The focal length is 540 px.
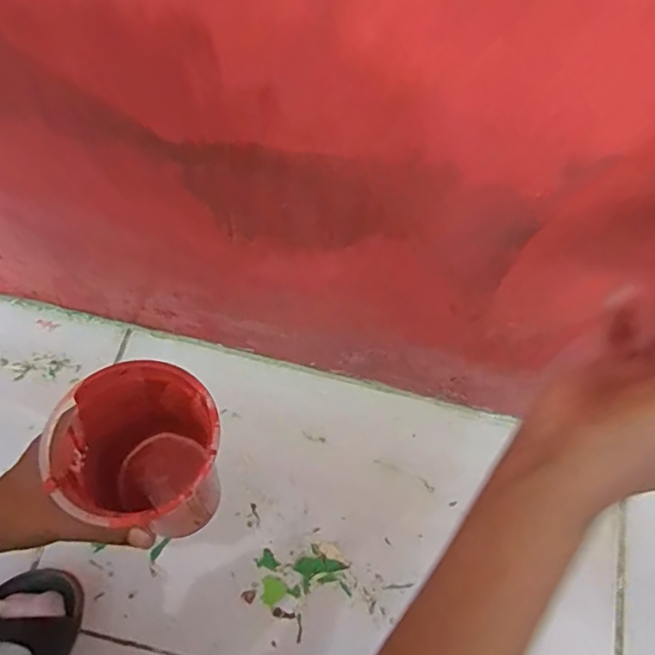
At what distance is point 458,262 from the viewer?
36.9 centimetres

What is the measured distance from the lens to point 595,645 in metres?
0.552

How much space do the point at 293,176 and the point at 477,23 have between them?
0.140 metres

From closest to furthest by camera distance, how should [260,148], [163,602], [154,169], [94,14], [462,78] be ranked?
[462,78]
[94,14]
[260,148]
[154,169]
[163,602]

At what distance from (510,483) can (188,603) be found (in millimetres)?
435

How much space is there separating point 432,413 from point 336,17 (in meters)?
0.483

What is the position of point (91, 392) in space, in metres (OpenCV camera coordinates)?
(-0.135, 0.037, 0.312)

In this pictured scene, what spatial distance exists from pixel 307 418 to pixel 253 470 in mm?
83

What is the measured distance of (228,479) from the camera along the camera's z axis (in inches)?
23.45

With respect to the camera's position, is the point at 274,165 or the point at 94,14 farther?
the point at 274,165

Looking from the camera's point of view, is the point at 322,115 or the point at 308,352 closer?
the point at 322,115

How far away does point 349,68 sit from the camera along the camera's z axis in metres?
0.246

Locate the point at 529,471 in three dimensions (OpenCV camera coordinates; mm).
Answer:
(88, 63, 237)

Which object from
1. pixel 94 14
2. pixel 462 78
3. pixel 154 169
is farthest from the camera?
pixel 154 169

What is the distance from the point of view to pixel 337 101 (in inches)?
10.46

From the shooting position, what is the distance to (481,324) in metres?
0.443

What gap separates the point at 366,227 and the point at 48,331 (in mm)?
458

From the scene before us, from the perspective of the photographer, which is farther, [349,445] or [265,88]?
[349,445]

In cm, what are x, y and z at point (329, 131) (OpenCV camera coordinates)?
(0.1, -10.3, 28.6)

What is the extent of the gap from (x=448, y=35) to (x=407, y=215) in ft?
0.417

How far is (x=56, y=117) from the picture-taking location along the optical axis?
0.332m

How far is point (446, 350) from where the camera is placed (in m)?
0.505

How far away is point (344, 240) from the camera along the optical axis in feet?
1.226
